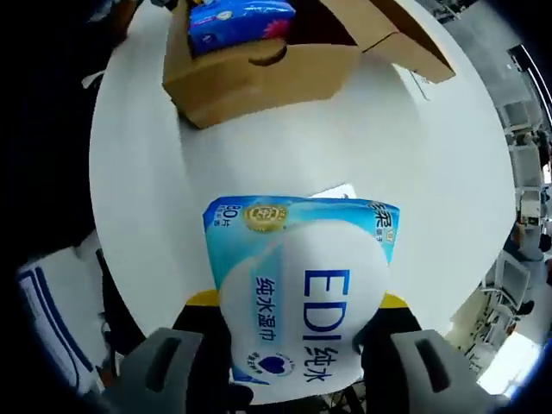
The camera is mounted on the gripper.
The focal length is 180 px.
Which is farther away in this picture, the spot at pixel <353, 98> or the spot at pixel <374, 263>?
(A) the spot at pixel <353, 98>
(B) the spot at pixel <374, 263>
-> (A)
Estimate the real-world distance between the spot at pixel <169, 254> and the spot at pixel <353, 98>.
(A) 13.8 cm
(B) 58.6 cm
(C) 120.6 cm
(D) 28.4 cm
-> (D)
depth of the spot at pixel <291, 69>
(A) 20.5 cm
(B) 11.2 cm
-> (B)
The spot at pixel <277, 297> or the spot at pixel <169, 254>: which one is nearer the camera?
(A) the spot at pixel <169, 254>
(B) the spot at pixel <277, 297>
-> (B)
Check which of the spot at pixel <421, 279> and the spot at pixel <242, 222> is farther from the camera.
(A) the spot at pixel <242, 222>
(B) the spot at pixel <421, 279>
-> (B)
